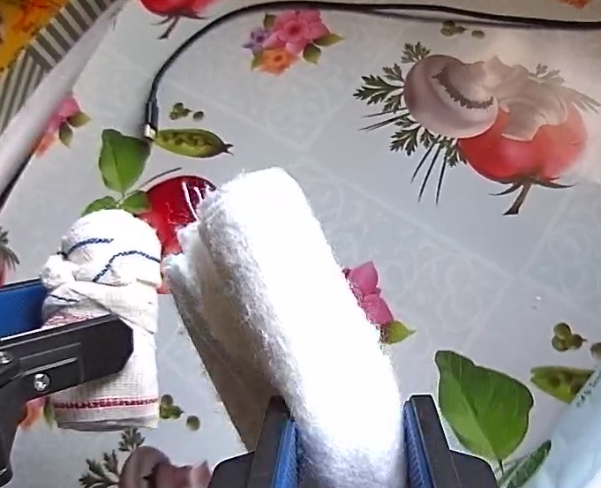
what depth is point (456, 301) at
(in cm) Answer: Somewhere near 23.1 centimetres.
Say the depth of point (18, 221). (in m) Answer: 0.334 metres.
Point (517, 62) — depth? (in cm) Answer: 26.7 centimetres.
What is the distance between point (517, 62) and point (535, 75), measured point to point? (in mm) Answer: Somewhere around 13 millimetres.
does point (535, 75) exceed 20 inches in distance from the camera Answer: no
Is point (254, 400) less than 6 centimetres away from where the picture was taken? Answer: no
